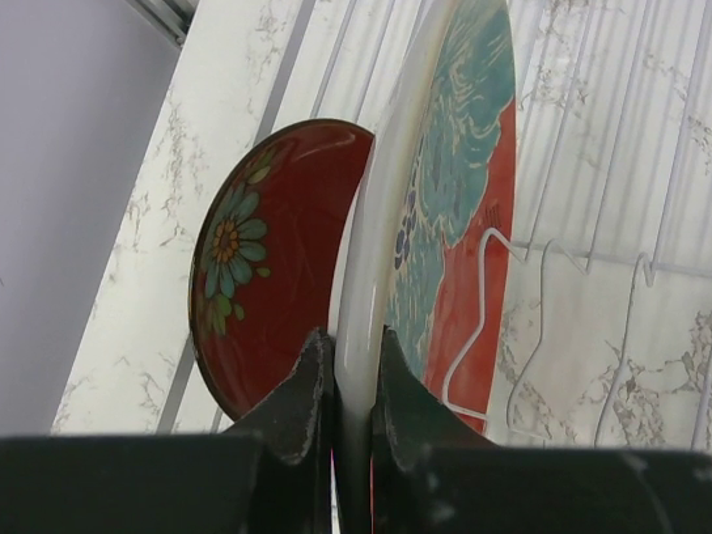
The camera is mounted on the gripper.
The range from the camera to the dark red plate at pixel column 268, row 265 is 23.3 centimetres.
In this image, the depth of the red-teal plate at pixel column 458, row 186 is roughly 21.6 centimetres.
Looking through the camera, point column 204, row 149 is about 42.7 centimetres away.
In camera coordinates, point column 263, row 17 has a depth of 44.1 centimetres.
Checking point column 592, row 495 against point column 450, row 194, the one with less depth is point column 592, row 495.
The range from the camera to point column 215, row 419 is 35.6 centimetres.
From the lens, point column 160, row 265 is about 41.3 centimetres away.
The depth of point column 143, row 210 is 43.7 centimetres.
